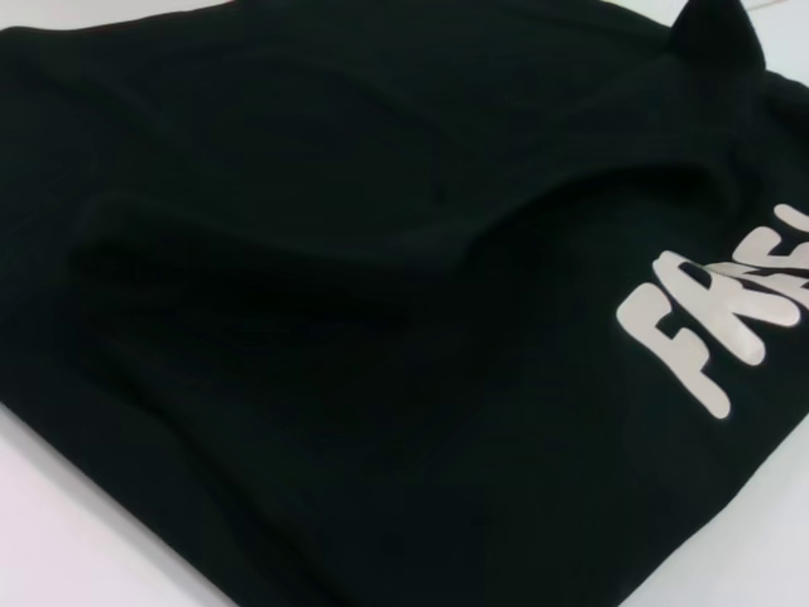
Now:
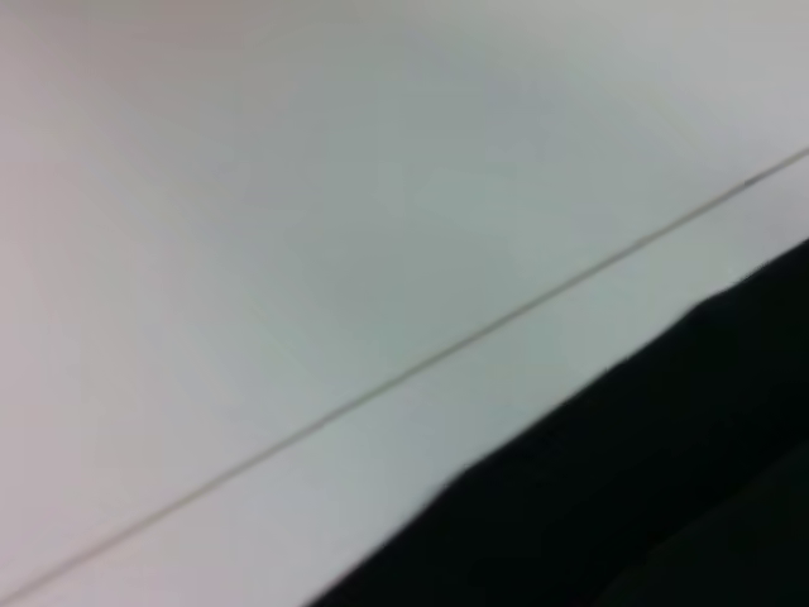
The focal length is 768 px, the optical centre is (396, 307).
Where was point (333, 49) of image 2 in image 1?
out of view
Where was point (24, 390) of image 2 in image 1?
out of view
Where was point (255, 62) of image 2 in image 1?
out of view
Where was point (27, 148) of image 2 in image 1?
out of view
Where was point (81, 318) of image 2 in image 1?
out of view
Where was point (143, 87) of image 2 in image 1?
out of view
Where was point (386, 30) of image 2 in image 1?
out of view
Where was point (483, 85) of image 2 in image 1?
out of view
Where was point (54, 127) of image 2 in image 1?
out of view
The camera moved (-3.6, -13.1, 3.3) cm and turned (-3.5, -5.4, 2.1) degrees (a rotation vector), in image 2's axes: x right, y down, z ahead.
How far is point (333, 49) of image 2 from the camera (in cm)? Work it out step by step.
In image 1: out of view, so can't triangulate
Depth by eye ≈ 57.9 cm
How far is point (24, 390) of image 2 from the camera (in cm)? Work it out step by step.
In image 1: out of view, so can't triangulate
Depth by eye ≈ 34.3 cm
